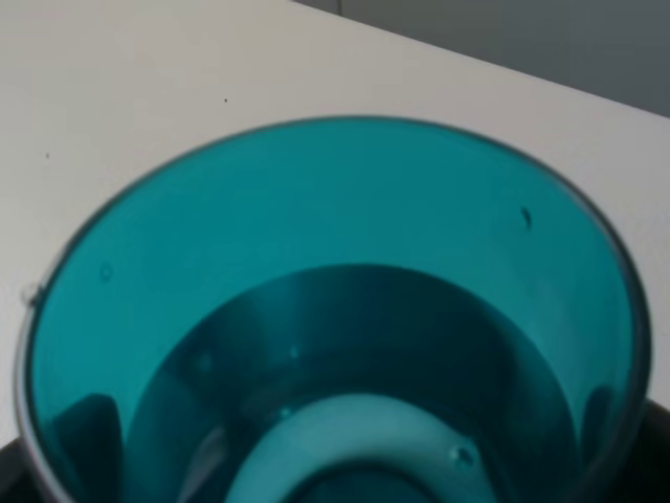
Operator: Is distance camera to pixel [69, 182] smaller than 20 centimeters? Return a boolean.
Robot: False
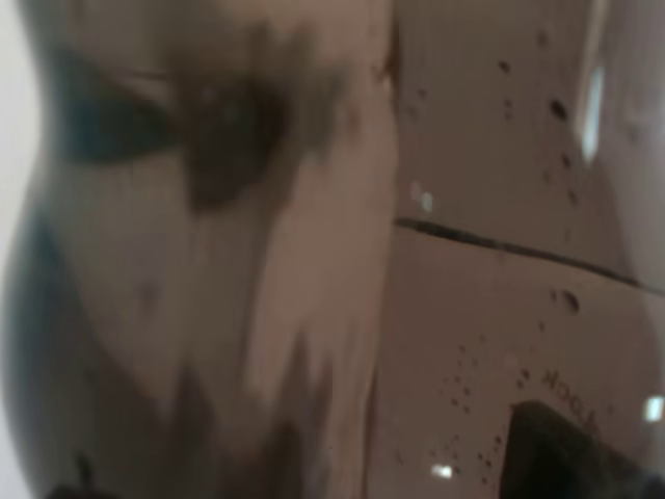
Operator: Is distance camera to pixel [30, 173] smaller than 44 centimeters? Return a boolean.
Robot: True
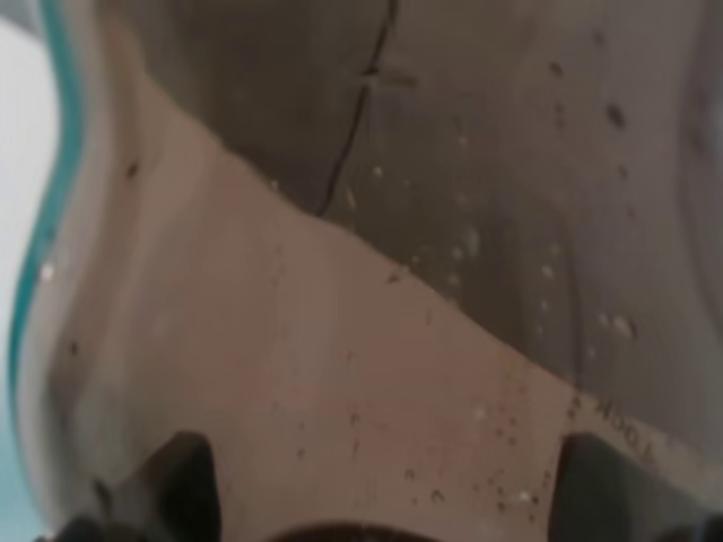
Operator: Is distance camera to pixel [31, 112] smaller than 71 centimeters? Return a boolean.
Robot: True
